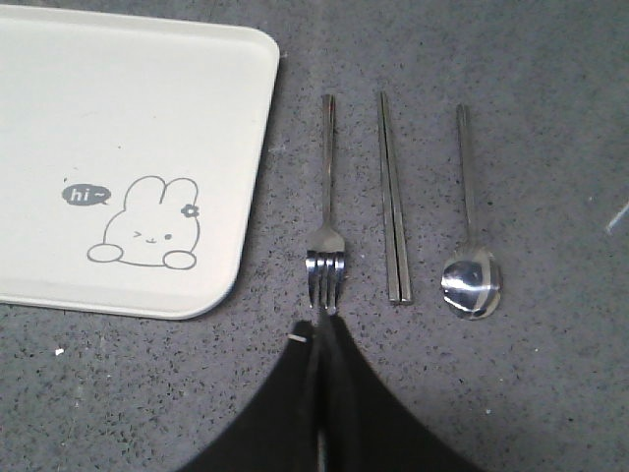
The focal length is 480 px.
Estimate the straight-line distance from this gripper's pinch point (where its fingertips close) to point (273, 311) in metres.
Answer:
0.178

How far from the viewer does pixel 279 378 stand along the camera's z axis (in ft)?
0.282

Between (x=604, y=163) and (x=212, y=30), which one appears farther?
(x=212, y=30)

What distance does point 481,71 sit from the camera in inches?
16.39

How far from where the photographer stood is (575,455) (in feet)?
0.835

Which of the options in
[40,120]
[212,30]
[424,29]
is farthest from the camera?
[424,29]

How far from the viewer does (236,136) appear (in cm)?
36.2

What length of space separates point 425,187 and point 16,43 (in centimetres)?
35.5

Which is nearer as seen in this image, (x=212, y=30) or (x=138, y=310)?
(x=138, y=310)

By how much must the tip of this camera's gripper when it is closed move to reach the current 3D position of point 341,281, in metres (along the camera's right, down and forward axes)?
(0.016, 0.004, 0.184)

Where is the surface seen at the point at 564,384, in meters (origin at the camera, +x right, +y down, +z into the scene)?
(0.142, 0.090, 0.275)

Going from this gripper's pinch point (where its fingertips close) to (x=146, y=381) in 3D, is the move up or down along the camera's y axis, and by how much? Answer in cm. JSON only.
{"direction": "down", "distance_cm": 5.4}

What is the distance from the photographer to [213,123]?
368 mm

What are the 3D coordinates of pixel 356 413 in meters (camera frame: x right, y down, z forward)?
(0.007, 0.029, 0.074)

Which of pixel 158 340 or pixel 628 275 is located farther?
pixel 628 275

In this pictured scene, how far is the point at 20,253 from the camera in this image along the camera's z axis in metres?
0.304

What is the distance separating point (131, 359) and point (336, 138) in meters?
0.208

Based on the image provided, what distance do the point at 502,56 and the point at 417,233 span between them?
0.208 meters

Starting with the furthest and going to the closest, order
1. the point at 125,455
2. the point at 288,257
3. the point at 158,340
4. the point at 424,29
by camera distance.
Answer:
the point at 424,29, the point at 288,257, the point at 158,340, the point at 125,455

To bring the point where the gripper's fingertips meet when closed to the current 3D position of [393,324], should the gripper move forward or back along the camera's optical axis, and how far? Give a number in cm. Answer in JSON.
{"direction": "forward", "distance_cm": 17.4}

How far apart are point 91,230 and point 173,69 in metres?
0.158

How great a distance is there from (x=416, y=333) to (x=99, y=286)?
192 millimetres

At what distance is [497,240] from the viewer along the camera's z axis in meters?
0.325

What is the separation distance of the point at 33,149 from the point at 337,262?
9.03 inches

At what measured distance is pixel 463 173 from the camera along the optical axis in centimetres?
35.3

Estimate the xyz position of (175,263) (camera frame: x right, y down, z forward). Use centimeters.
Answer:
(-8.5, 2.4, 30.4)

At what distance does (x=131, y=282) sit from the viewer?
29.6 centimetres
